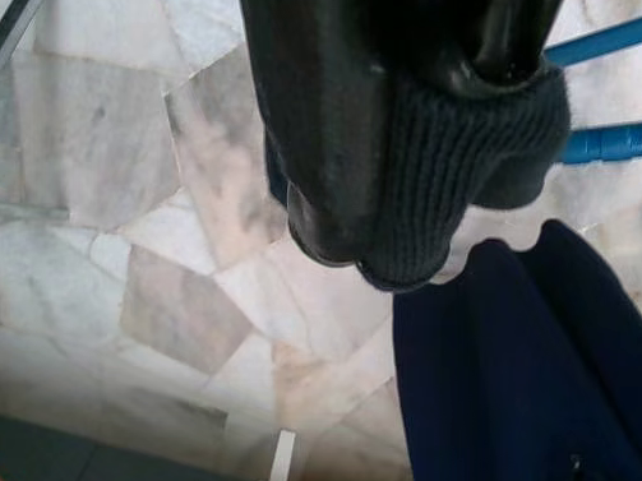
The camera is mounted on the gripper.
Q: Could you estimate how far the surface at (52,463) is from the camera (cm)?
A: 89.2 centimeters
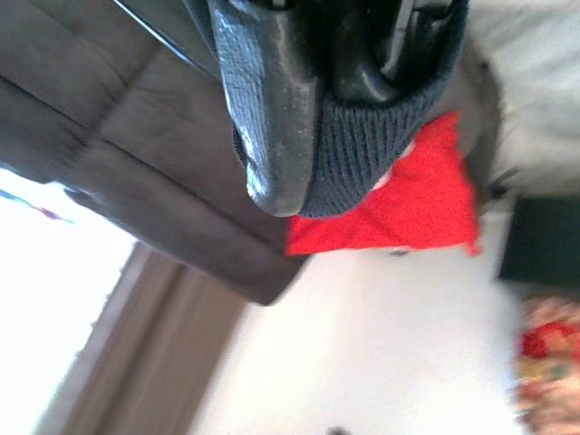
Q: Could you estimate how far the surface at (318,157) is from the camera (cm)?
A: 7.1 centimeters
